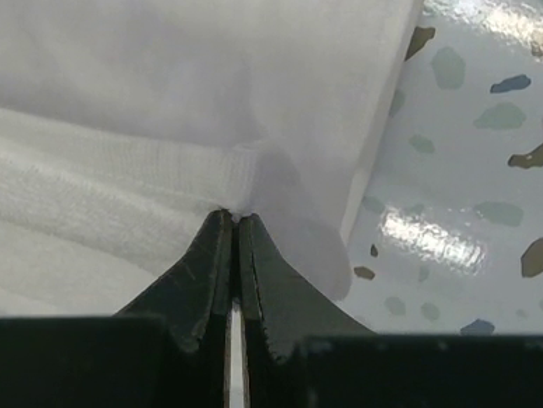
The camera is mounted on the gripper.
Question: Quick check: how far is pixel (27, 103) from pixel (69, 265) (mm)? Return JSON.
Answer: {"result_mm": 91}

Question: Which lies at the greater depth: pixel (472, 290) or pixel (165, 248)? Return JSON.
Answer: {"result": "pixel (472, 290)"}

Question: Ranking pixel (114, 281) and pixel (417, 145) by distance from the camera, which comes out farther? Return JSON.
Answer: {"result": "pixel (114, 281)"}

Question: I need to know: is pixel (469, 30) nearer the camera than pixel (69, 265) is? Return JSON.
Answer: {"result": true}

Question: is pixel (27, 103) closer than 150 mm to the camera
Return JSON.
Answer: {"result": false}

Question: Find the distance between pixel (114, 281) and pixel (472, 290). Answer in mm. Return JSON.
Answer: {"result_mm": 181}

